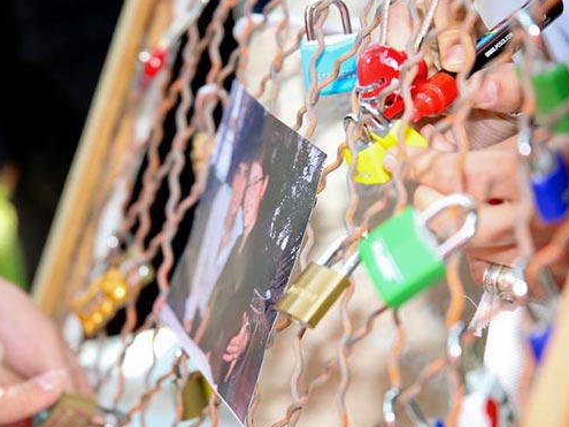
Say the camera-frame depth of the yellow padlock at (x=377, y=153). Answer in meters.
Approx. 0.644 meters.
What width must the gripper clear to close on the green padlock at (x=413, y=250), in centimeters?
Approx. 3.4 centimeters.
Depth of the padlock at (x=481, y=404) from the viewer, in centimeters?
Approx. 55.4 centimeters.
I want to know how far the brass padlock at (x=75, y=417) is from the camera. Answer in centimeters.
Approx. 87.1 centimeters.
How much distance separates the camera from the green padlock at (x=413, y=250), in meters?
Approx. 0.566 meters.
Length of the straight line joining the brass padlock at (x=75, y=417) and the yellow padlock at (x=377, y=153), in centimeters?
Approx. 33.3 centimeters.
